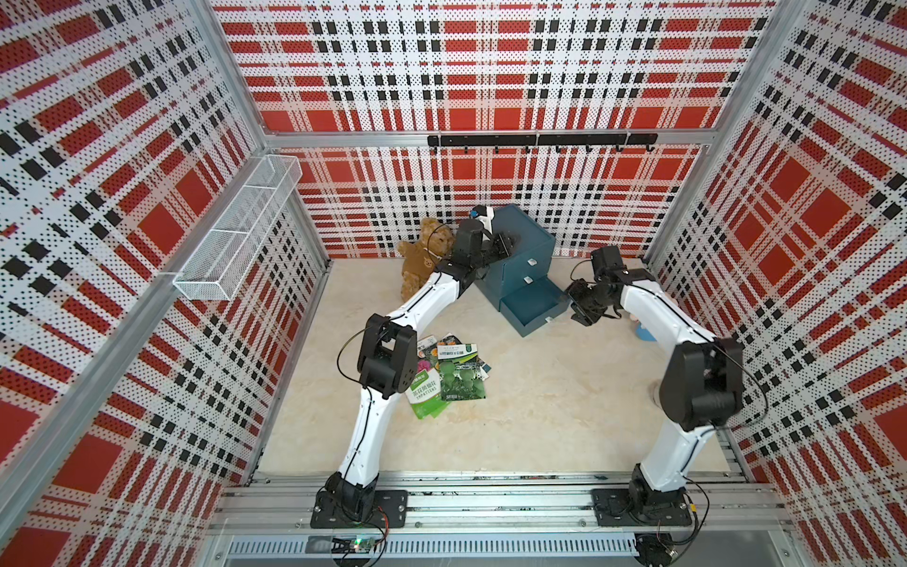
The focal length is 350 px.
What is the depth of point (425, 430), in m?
0.867
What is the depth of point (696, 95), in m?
0.854
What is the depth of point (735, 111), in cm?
85.6
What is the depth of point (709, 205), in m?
0.986
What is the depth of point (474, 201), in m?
1.114
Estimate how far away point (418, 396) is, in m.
0.903
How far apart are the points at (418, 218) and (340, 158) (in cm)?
29.5
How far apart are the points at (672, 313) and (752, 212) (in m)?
0.485
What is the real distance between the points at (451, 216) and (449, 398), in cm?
59.6
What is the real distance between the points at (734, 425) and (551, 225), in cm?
76.9
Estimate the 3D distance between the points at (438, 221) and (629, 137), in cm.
61.5
